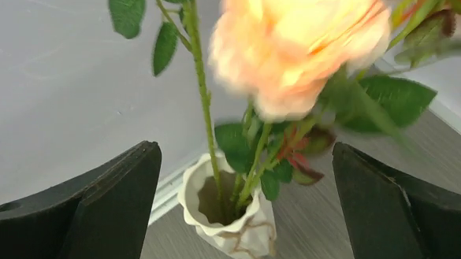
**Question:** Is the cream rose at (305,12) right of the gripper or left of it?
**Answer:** right

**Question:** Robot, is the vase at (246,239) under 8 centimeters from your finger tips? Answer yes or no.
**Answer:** no

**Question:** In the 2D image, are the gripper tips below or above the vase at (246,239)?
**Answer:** above

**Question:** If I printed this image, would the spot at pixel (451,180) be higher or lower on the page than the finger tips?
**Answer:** lower

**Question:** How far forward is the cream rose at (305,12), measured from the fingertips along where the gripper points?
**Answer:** 2.7 centimeters

